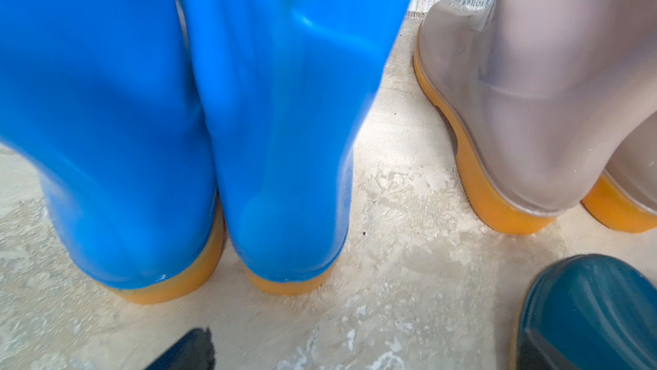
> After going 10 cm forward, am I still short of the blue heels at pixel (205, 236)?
no
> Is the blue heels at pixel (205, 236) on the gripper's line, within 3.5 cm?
no
